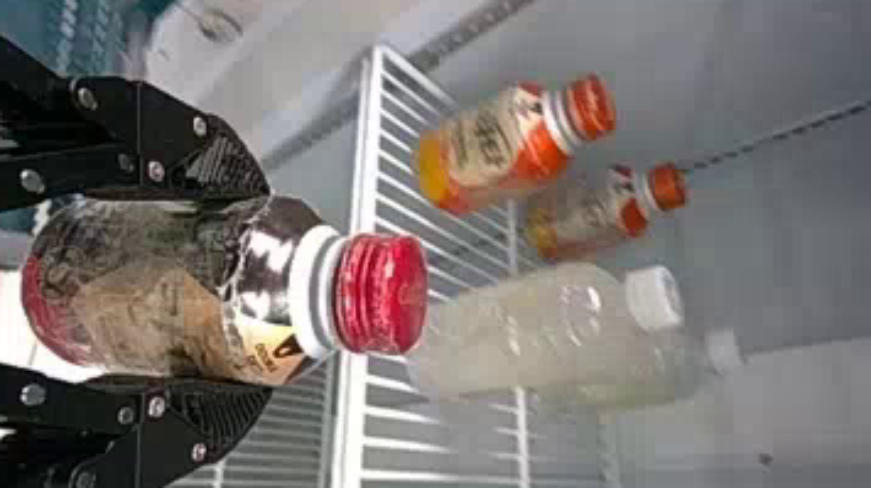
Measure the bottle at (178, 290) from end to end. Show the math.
True size ≈ 13.5 cm
Edges: (23, 290), (425, 290)
Size in pixels = 425 − 23 = 402 px
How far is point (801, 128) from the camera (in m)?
0.48
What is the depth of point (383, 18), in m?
0.37
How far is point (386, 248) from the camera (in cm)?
16.4
